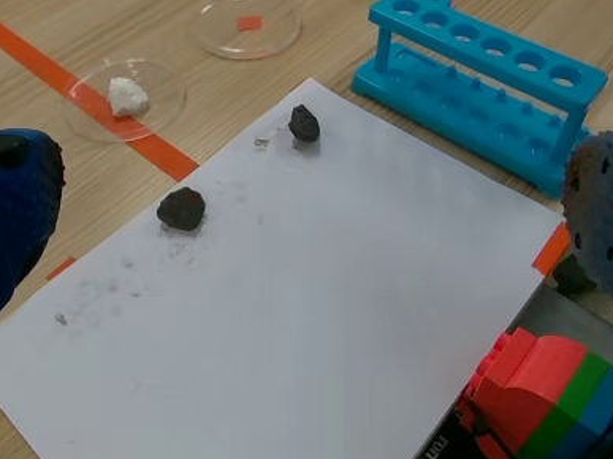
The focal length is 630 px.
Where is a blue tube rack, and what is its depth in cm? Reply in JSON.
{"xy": [528, 140], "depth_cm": 39.9}
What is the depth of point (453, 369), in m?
0.316
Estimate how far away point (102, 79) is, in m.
0.486
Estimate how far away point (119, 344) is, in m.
0.333
